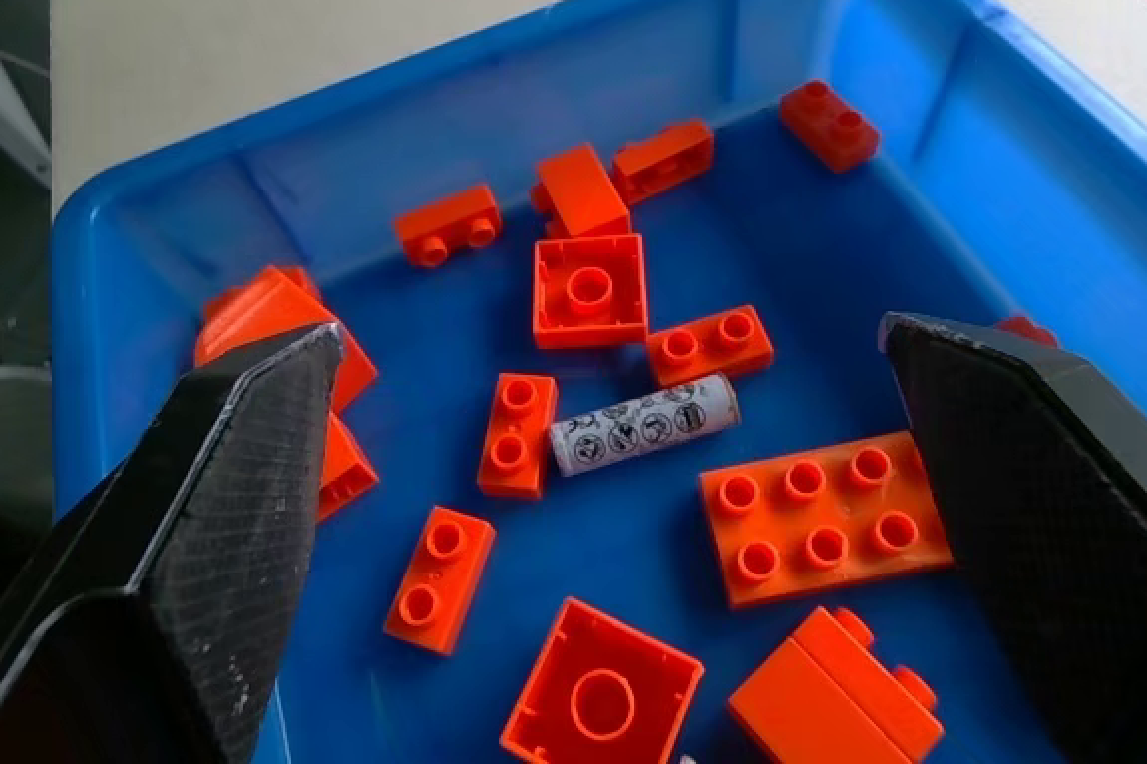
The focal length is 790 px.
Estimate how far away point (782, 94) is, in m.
0.255
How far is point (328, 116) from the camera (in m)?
0.210
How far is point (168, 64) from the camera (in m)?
0.330
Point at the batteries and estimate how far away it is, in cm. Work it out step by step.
Position in the image: (645, 425)
Edge pixels: (552, 453), (737, 397)
Apparent size = sqrt((737 - 552)**2 + (453 - 397)**2) = 193 px
Actual size ~ 4.6 cm
Distance from the camera = focal length * actual size / apparent size = 790 * 4.6 / 193 = 18.8 cm
